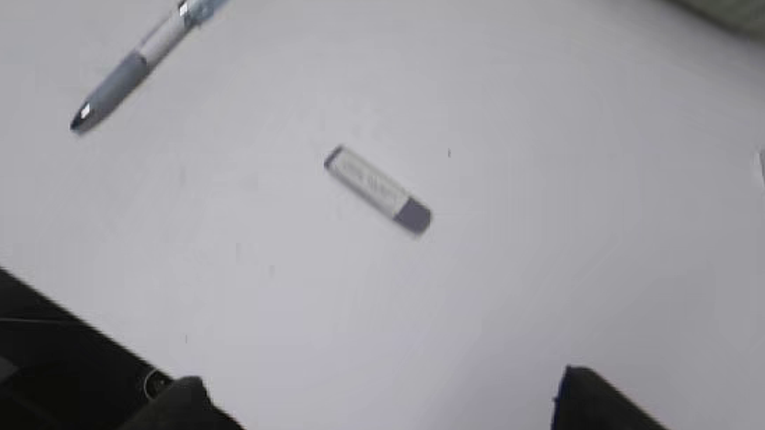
* **shift to point the gripper at the white pen (cm; positive means left and up):** [12, 3]
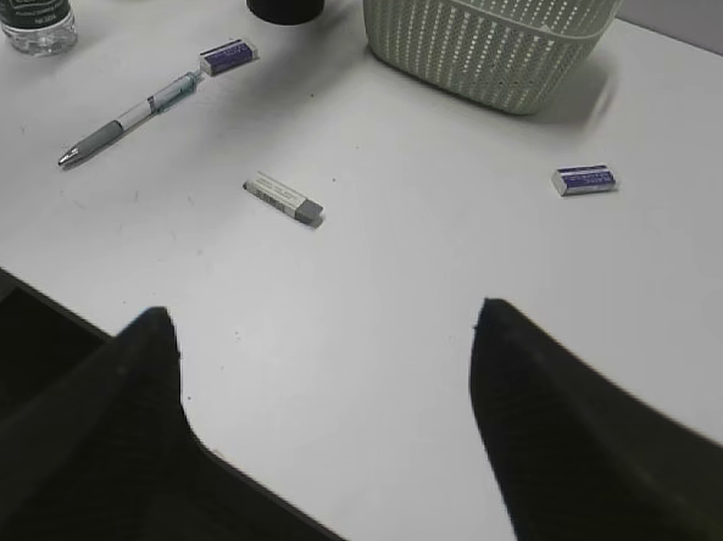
* **shift to point the gripper at the basket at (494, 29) (cm; count left and up as positive):** [-13, 2]
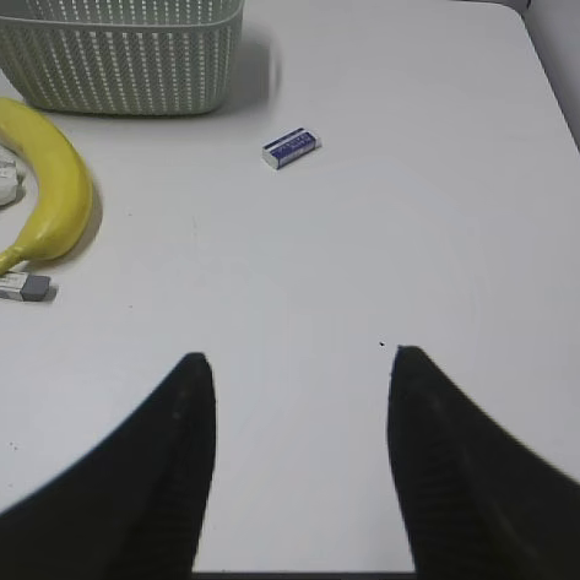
* **shift to point the gripper at the basket at (150, 58) (cm; count left and up as positive):** [11, 3]
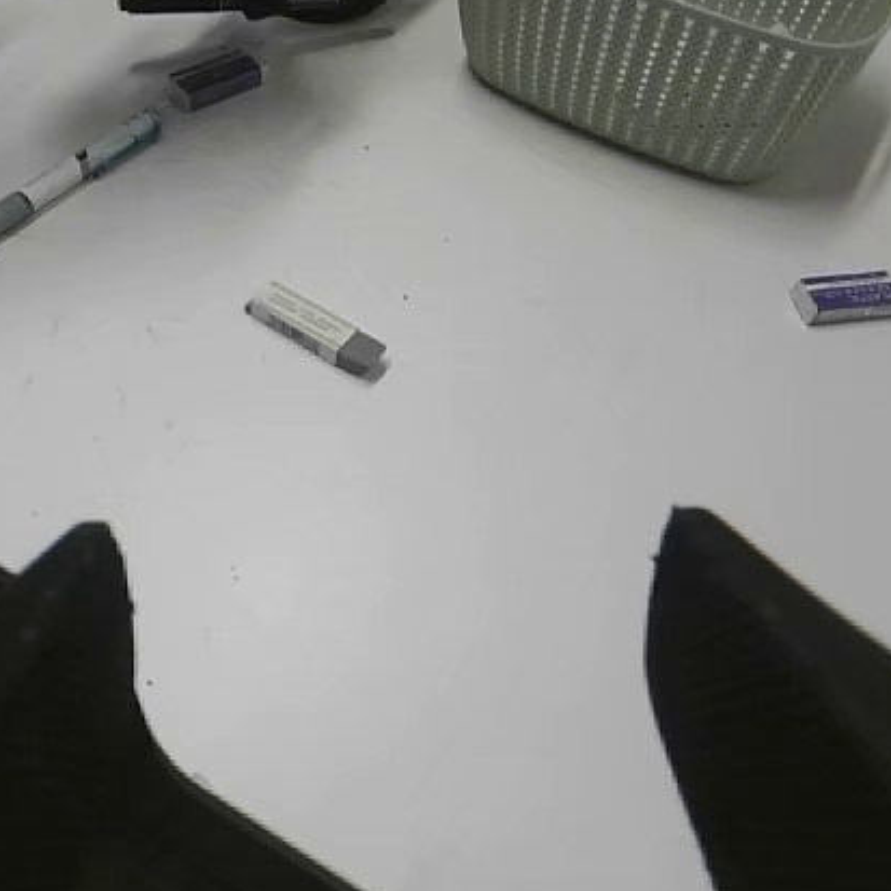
* **shift to point the gripper at the basket at (689, 31) (cm; count left and up as positive):** [-13, 2]
